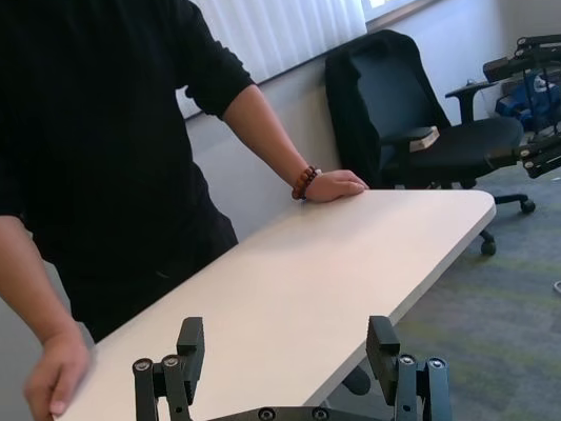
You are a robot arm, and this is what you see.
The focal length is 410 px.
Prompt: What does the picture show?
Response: A person in dark clothes stands with both hands on a bare white table, with an office chair behind it and a gripper's jaws in the foreground.

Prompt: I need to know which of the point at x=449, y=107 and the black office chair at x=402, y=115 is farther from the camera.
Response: The point at x=449, y=107.

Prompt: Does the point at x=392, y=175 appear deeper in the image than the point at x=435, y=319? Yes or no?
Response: Yes.

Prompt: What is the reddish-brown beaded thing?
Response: It is a bracelet on the person's wrist.

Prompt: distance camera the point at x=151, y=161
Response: 28.4 inches.

